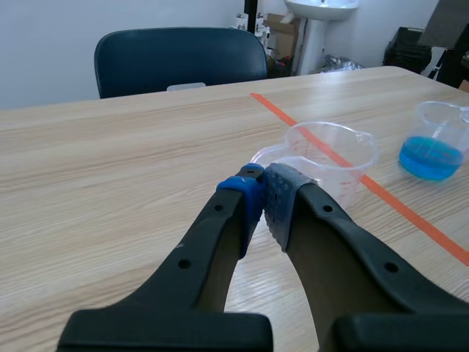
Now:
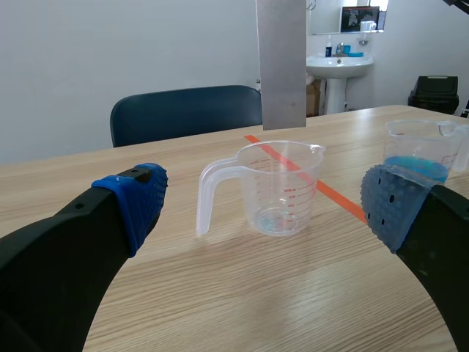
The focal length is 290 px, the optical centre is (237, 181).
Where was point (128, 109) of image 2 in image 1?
[115, 49]
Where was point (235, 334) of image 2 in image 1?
[305, 327]
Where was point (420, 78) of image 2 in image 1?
[400, 29]
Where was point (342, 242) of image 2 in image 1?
[377, 227]
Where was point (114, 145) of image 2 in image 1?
[101, 93]
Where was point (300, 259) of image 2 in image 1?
hidden
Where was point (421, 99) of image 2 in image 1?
[398, 52]
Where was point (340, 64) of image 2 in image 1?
[324, 4]
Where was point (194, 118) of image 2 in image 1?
[188, 64]
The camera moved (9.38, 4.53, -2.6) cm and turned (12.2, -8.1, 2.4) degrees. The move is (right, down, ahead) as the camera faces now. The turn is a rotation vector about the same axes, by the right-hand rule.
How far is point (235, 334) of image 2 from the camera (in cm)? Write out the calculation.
Same point in image 1: (305, 327)
Lens distortion: small
With the camera's turn undone = (305, 327) rotated by (-12.2, 8.1, -2.4) degrees = (373, 421)
Shift in x = 373 - 235 = 138 px
Pixels from centre = 373 - 237 = 136 px
Depth = (focal length * move right - pixels from centre * move ahead) / shift = (290 * 9.38 - 136 * (-2.6)) / 138 = (2720.2 - (-353.6)) / 138 = 3073.8 / 138 = 22.3 cm
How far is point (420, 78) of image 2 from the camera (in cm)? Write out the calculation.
Same point in image 1: (400, 29)
Lens distortion: small
With the camera's turn undone = (400, 29) rotated by (-12.2, 8.1, -2.4) degrees = (435, 84)
Shift in x = 435 - 420 = 15 px
Pixels from centre = 435 - 237 = 198 px
Depth = (focal length * move right - pixels from centre * move ahead) / shift = (290 * 9.38 - 198 * (-2.6)) / 15 = (2720.2 - (-514.8)) / 15 = 3235 / 15 = 215.7 cm
